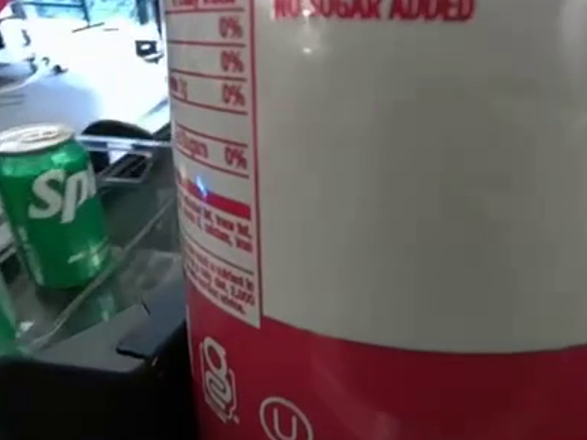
Question: The green can located at (39, 163) — depth (mm)?
Answer: 341 mm

